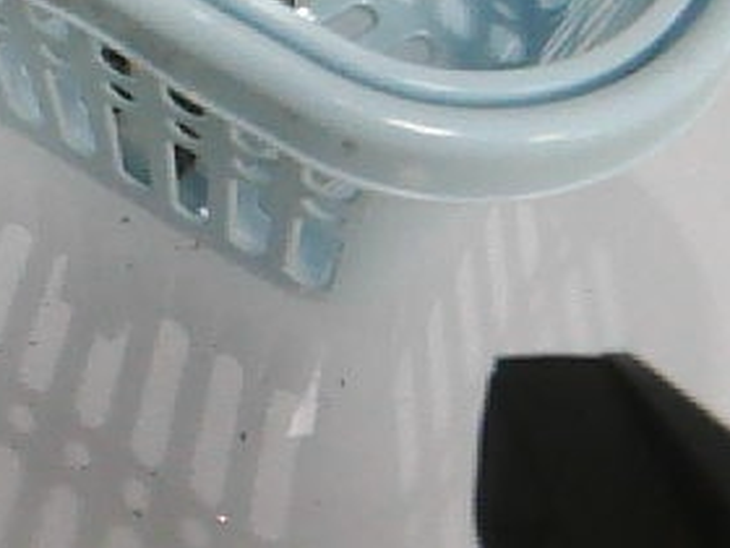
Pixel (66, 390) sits 37 centimetres from the camera.
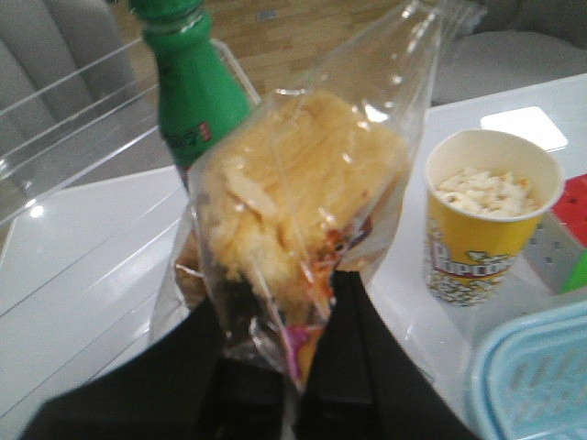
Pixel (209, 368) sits 8 centimetres from the camera.
